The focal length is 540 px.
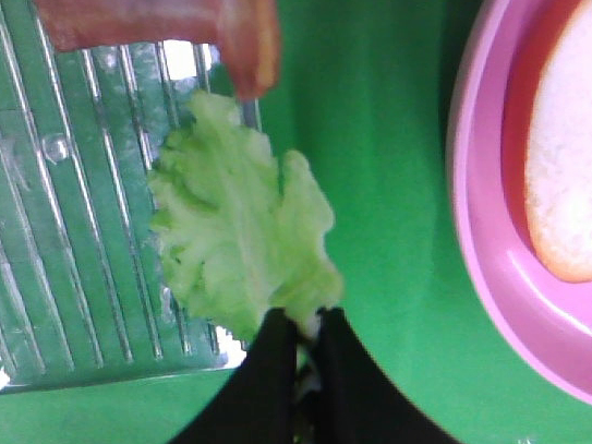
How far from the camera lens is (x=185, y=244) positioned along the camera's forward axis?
18.3cm

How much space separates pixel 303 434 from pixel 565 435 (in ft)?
0.593

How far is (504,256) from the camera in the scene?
0.593 feet

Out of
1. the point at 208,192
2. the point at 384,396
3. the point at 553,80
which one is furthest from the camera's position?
the point at 208,192

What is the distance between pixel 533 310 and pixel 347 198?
0.244 feet

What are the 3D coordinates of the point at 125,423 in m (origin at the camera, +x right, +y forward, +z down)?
(-0.068, 0.221, 0.081)

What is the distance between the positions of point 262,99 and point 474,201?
2.95 inches

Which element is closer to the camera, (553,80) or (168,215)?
(553,80)

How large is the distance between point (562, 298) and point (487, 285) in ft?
0.150

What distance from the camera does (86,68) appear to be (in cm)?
16.1

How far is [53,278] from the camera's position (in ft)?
0.628

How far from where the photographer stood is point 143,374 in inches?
8.31

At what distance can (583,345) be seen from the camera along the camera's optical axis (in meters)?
0.194

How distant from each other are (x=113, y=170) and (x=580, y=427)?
0.717 feet

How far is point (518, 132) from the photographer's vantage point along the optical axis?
0.512 feet

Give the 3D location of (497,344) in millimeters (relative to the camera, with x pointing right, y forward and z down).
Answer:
(80, 215, 48)

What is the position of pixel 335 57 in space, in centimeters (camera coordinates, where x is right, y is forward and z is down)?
(1.2, 16.4, -5.1)

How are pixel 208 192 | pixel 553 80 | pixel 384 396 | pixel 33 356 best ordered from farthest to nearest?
pixel 33 356
pixel 208 192
pixel 553 80
pixel 384 396

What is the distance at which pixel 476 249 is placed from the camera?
163mm

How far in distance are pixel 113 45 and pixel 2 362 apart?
12.9 cm

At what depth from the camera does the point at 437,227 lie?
0.191 metres

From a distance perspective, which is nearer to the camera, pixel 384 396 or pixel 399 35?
pixel 384 396

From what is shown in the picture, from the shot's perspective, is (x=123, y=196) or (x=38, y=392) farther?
(x=38, y=392)
